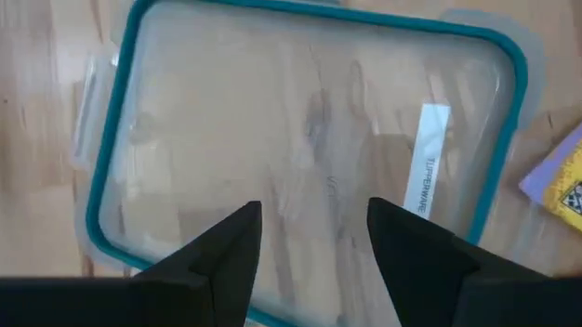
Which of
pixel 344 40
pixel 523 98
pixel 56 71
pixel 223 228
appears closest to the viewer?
pixel 223 228

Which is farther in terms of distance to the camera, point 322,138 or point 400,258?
point 322,138

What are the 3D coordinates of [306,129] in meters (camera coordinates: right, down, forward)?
(0.008, -0.017, 0.153)

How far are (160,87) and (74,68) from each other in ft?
0.260

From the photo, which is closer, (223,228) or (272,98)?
(223,228)

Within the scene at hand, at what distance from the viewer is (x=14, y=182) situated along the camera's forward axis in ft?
0.745

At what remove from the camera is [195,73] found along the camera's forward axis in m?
0.173

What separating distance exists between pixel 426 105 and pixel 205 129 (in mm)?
115

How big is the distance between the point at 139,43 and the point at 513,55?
8.02 inches

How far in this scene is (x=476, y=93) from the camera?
132mm

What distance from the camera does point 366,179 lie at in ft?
0.469

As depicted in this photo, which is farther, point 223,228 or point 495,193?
point 495,193

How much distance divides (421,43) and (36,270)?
0.289 m

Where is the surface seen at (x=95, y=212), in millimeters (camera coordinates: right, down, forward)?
(-131, 33, 200)

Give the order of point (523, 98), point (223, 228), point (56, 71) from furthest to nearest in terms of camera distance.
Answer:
point (56, 71), point (523, 98), point (223, 228)

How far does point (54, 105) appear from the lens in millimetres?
214

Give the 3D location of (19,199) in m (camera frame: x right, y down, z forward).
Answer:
(-0.206, 0.027, 0.225)

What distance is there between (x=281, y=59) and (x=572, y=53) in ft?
0.412

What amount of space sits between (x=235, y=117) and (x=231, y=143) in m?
0.014

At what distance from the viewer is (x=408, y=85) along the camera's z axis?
14.1cm

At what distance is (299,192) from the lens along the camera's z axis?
151mm

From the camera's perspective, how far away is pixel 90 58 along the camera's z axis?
203 mm

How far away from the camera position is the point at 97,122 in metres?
0.199
